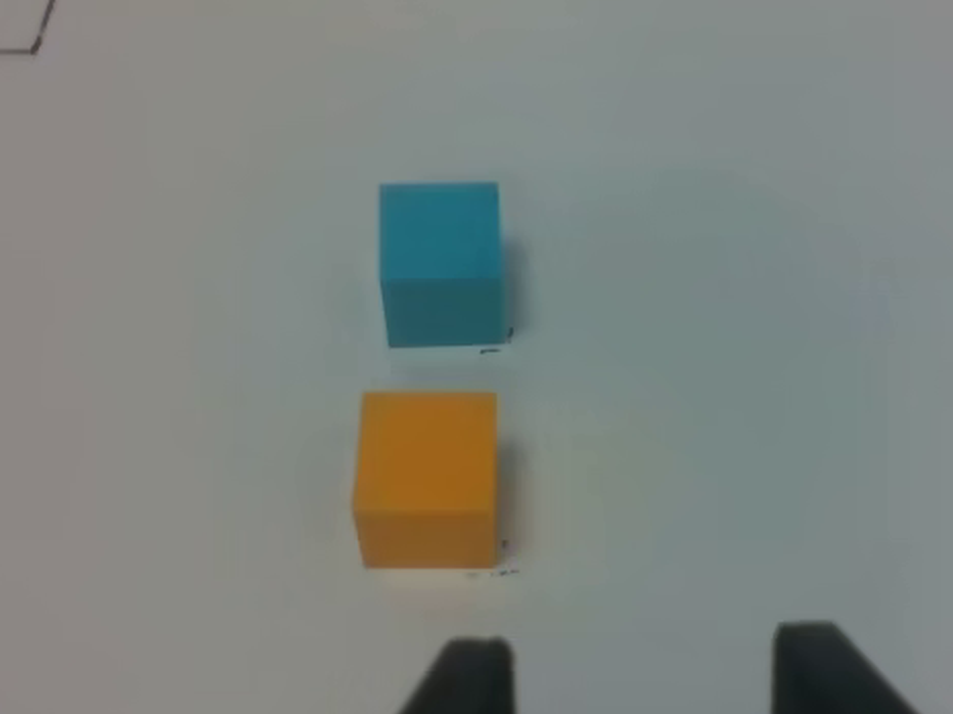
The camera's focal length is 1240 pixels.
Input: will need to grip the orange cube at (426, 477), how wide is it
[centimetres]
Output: 4.0 cm.
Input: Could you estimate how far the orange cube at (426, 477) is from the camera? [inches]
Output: 14.2 in.
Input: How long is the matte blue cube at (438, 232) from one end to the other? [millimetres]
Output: 55 mm.
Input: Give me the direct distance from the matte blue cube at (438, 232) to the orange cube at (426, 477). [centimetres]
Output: 9.4 cm.
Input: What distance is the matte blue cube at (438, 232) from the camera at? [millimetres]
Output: 414 mm.
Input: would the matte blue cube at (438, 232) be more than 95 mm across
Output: No.
